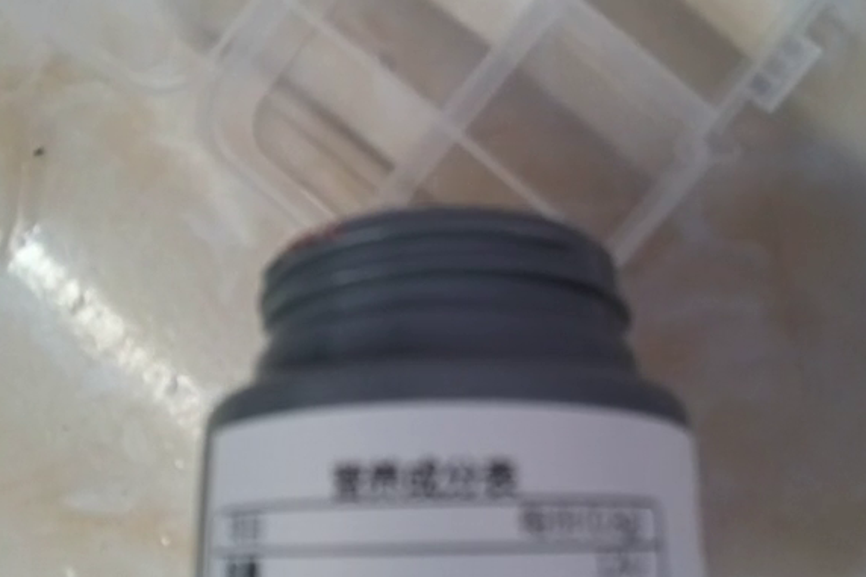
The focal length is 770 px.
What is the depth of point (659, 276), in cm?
12.3
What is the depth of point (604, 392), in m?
0.063
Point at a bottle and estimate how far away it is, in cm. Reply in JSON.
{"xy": [448, 468], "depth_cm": 5.6}
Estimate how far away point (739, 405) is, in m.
0.123
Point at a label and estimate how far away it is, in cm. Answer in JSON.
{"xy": [398, 526], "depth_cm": 5.4}
